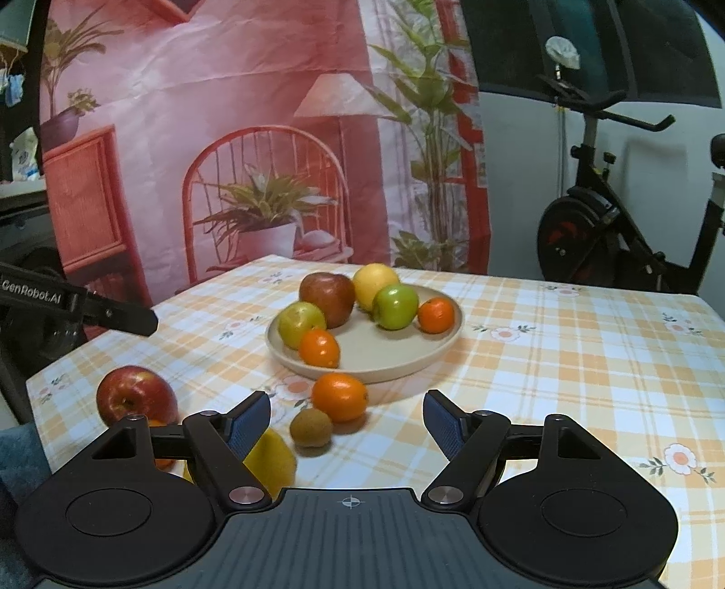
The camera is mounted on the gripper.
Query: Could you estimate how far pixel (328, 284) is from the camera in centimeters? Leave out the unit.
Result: 34.7
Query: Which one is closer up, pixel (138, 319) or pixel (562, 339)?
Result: pixel (138, 319)
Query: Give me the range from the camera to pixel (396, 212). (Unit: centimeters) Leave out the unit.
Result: 90.7
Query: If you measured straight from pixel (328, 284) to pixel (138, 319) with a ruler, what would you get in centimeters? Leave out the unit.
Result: 19.9
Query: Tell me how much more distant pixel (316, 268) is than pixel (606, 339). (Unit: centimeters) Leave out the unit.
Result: 34.5
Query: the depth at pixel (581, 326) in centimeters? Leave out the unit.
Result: 30.5
